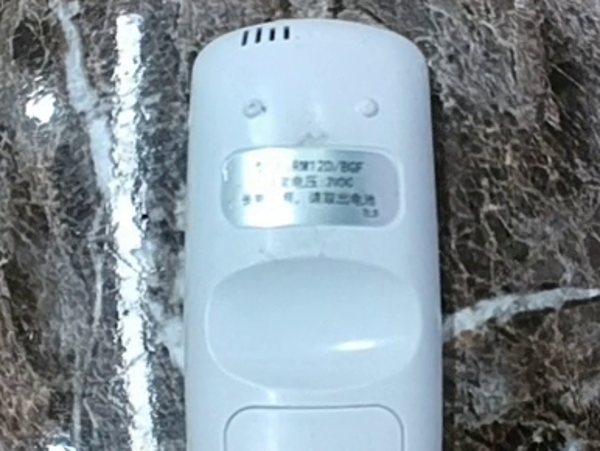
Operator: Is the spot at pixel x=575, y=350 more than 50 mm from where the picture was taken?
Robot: Yep.
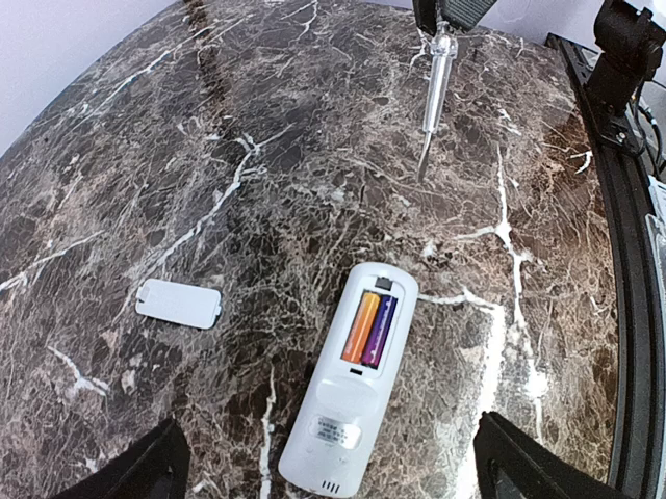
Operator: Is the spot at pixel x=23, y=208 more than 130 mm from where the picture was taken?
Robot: Yep.
